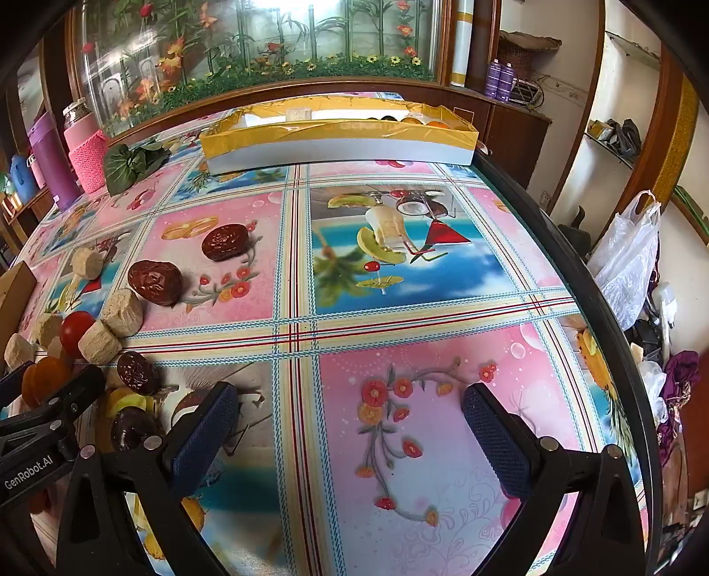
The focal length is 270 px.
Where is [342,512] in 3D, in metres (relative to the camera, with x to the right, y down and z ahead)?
(-0.003, 0.079, 0.083)

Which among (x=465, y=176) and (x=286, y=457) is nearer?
(x=286, y=457)

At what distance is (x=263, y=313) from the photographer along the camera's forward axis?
0.139 m

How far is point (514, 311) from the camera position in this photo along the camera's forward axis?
13.9 cm

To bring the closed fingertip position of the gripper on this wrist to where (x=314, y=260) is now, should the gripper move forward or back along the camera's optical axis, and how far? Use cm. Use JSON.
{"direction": "forward", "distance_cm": 3.2}

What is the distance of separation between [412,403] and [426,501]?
0.044 metres

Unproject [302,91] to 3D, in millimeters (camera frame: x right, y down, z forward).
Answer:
(-202, -901, 873)

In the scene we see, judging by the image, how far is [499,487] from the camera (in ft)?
0.274

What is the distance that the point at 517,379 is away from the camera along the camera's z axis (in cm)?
11.4

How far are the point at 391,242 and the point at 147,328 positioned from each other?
0.164 metres

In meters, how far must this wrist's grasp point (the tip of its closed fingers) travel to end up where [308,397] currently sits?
0.026

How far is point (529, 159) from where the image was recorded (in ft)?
3.517

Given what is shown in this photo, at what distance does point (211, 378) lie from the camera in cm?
11.6

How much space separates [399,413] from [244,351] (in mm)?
78

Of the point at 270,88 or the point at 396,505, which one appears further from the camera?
the point at 270,88

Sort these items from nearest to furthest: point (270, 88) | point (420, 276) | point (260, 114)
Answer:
1. point (420, 276)
2. point (260, 114)
3. point (270, 88)

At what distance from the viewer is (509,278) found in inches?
6.08

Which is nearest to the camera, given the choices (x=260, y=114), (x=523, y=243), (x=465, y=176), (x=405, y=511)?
(x=405, y=511)

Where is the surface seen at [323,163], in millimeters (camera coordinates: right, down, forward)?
(-27, -142, 243)

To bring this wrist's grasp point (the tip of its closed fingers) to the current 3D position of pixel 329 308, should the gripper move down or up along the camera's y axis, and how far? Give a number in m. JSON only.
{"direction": "up", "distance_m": 0.035}

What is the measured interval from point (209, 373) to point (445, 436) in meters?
0.112

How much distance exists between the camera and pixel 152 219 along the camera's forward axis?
19.8cm

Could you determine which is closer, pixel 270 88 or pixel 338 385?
pixel 338 385

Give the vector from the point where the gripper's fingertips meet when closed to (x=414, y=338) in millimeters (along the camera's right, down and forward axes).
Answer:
(30, -21, 1)

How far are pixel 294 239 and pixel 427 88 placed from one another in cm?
124.7

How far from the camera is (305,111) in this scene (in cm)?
30.5

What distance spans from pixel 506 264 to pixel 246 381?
173mm
